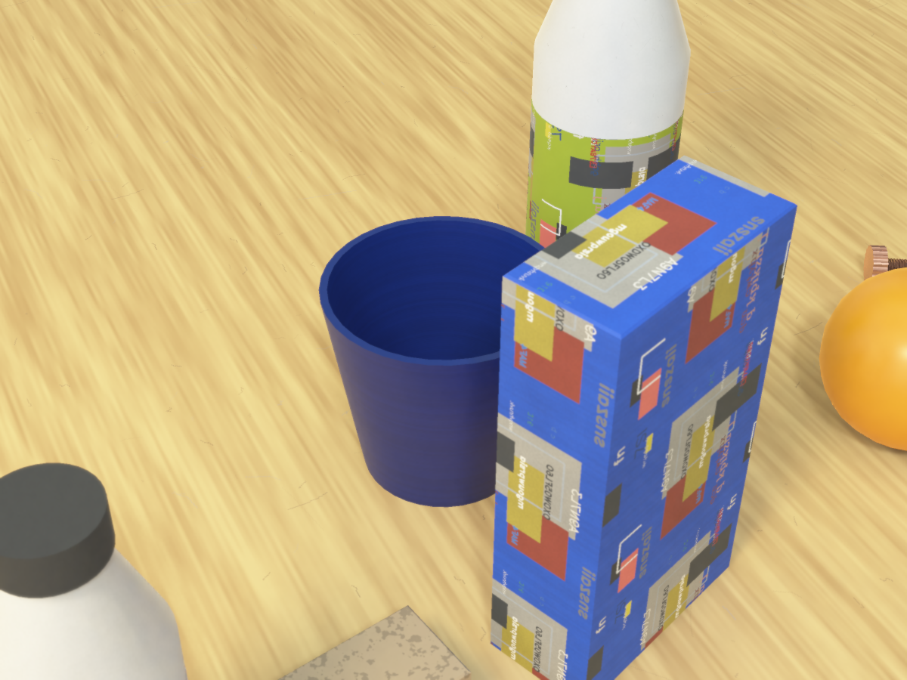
**Question:** Depth of the cup @ column 427, row 316 from the viewer?
**Answer:** 0.568 meters.

**Question:** What's the camera's distance to the box @ column 629, row 415?
**Answer:** 0.395 meters.

**Question:** what is the distance from camera to the surface at column 877, row 265 minus the distance to the surface at column 66, row 502
**Answer:** 0.323 meters.

**Question:** Is the surface at column 524, row 202 located more distant from the camera compared to the surface at column 696, row 348? Return a boolean.
**Answer:** True

**Question:** What's the range from the camera to the surface at column 129, row 108?
**Answer:** 0.779 meters.

**Question:** What distance separates the surface at column 510, row 316 from the camera?
**Answer:** 0.397 meters.

**Question:** What's the camera's distance to the surface at column 545, row 361?
**Answer:** 0.396 meters.

